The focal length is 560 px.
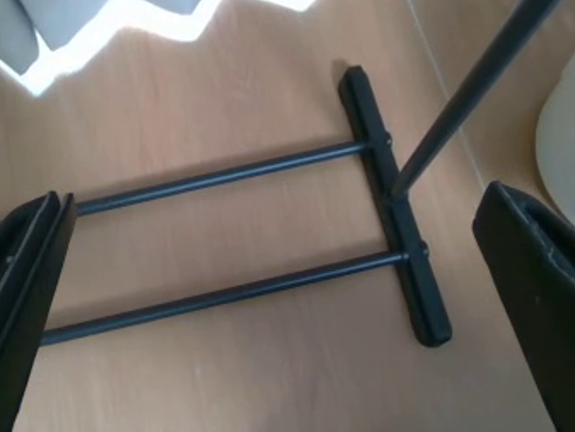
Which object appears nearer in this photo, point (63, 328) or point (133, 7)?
point (63, 328)

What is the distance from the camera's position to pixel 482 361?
29.64 inches

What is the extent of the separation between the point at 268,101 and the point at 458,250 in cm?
34.8

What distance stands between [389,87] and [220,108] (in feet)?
0.847

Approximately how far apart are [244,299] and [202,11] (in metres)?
0.463

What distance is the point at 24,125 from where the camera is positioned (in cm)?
81.7

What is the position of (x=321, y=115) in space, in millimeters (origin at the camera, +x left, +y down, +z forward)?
(-50, -151, 851)

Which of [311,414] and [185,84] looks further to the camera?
[185,84]

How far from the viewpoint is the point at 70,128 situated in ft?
2.693

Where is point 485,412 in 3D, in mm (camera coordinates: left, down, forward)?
(-251, 251, 732)

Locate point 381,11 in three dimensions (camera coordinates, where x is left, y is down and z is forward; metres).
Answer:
(-0.148, -0.327, 0.918)

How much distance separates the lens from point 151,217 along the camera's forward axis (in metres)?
0.786

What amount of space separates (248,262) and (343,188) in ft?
0.573

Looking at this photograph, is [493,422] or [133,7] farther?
[133,7]

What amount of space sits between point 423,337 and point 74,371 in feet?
1.519

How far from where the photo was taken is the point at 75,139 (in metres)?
0.815

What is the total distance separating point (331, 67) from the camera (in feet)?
2.884

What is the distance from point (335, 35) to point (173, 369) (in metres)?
0.564

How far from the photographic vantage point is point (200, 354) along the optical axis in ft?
2.397

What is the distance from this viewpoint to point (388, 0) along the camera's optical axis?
0.925 metres

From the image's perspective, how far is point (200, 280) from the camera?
0.762 metres
